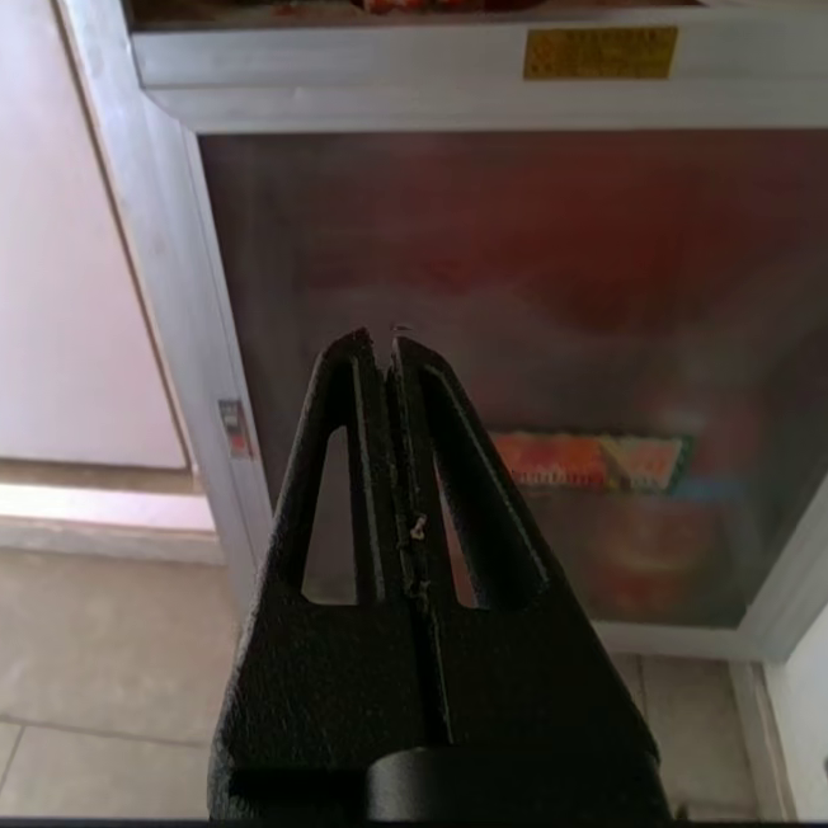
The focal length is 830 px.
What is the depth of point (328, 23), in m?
0.54
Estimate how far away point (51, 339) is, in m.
1.10
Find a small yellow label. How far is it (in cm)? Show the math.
Position in the image: (565, 52)
Edges: (526, 53), (673, 53)
Apparent span = 673 - 526 = 147 px
Physical span ~ 9.1 cm
Distance = focal length * physical span / apparent span = 830 * 9.1 / 147 = 51.4 cm
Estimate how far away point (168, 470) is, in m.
1.27
